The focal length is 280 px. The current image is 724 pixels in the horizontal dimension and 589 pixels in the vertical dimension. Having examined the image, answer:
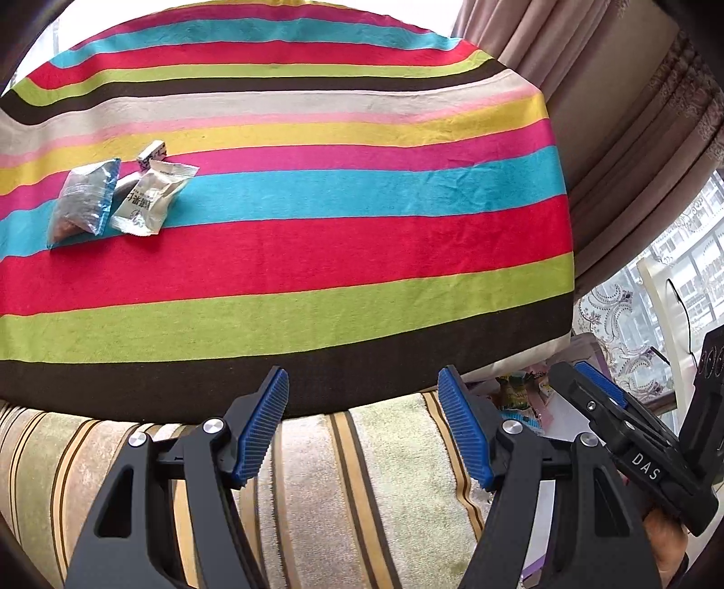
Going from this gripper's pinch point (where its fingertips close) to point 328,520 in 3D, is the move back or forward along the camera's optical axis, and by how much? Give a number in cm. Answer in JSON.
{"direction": "back", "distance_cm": 3.3}

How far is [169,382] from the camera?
5.55 inches

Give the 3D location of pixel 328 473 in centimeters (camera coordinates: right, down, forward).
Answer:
(-1.7, 8.6, 11.9)

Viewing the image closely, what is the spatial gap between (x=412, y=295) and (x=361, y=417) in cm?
10.5

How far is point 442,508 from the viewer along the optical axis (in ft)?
0.372

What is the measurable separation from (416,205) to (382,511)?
10.24 inches

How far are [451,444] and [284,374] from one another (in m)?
0.114

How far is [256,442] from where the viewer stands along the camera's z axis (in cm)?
7.7

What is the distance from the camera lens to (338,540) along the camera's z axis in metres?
0.090

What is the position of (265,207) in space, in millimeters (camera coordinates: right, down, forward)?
(-83, -80, 219)

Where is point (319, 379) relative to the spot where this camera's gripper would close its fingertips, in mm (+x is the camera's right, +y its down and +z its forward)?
(-28, 15, 42)

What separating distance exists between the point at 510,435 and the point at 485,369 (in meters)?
0.156

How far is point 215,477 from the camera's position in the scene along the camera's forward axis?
0.052 metres

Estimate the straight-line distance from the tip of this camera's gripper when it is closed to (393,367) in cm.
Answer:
6.5

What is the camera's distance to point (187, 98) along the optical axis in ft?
0.783

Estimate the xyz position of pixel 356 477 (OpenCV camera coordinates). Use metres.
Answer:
(-0.004, 0.089, 0.120)

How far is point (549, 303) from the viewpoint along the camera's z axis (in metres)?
0.256

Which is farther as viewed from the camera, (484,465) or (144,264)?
(144,264)

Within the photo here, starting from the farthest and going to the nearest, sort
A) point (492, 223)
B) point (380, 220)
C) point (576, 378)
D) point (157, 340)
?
point (492, 223)
point (380, 220)
point (157, 340)
point (576, 378)

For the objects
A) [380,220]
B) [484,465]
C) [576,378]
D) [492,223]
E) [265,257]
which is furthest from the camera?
[492,223]

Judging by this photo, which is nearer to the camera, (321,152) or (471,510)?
(471,510)

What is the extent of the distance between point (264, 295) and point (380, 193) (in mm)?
153

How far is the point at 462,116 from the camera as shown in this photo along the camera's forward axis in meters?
0.297

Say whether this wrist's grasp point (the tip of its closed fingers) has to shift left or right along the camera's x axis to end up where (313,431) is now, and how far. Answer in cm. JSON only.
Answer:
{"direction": "left", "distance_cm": 2.8}

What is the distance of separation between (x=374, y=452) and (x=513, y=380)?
0.249 m

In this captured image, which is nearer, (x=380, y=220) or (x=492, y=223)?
(x=380, y=220)

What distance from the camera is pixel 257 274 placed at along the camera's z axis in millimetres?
191
